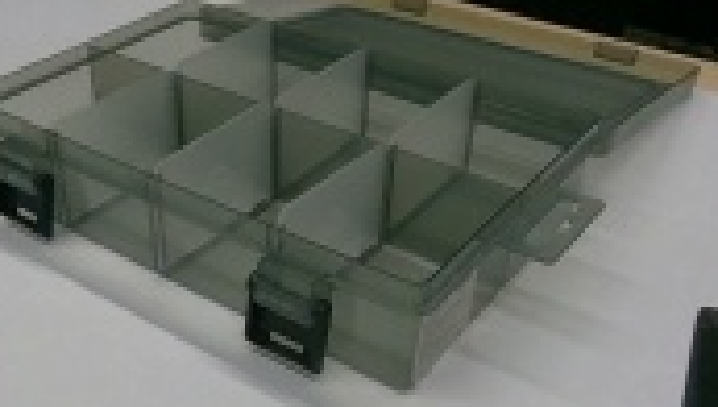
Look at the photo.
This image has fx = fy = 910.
Query: Has the case seen at (226, 159) got more than 200 millimeters of space between it and the camera?
a. Yes b. No
Result: a.
Query: The spot at pixel (558, 47) further away than the spot at pixel (699, 301)?
a. No b. Yes
Result: b.
Query: The spot at pixel (529, 359) or the spot at pixel (707, 392): which one is nearer the camera?
a. the spot at pixel (707, 392) b. the spot at pixel (529, 359)
Result: a.
